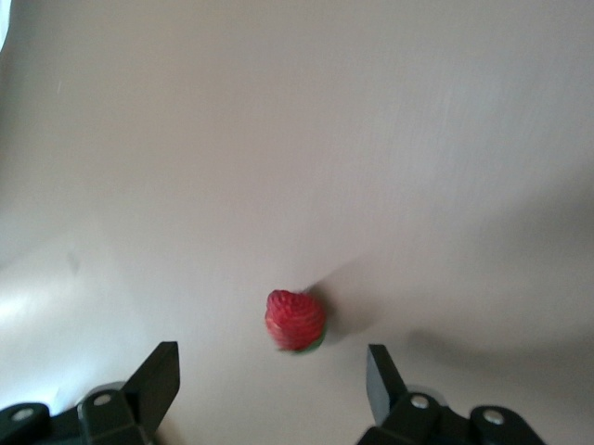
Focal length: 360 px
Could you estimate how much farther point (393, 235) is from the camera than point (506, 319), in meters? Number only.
0.024
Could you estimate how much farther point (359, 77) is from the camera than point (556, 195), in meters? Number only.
0.039
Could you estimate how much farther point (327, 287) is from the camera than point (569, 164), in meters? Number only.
0.072
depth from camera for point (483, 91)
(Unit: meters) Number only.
0.137
